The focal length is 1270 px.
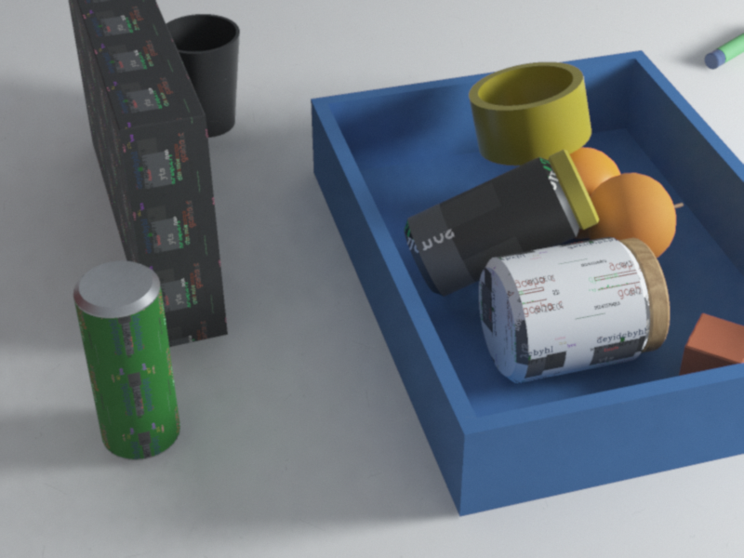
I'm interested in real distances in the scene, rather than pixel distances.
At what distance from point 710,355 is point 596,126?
0.341m

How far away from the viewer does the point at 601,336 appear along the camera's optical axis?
857 millimetres

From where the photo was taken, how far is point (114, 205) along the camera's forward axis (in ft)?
3.336

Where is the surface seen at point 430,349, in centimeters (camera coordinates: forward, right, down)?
(82.2, 3.8, 4.5)

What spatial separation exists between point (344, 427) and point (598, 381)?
18.4 cm

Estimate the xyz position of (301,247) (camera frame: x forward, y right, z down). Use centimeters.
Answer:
(102.7, -5.7, -2.5)

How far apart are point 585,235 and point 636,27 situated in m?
0.392

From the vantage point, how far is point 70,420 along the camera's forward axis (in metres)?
0.878

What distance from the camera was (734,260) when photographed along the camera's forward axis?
3.285 feet

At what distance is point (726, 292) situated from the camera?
97.7 cm

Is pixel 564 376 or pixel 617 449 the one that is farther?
pixel 564 376

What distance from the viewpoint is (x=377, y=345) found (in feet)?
3.071

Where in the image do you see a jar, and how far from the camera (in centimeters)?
(499, 221), 90.2 centimeters

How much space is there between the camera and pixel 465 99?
1089 millimetres

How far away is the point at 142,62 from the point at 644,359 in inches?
16.26

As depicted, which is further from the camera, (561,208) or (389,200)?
(389,200)

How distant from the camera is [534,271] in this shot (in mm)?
857

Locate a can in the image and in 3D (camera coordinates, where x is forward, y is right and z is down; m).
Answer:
(128,358), at (0.786, -0.150, 0.049)

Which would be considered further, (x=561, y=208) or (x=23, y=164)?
(x=23, y=164)
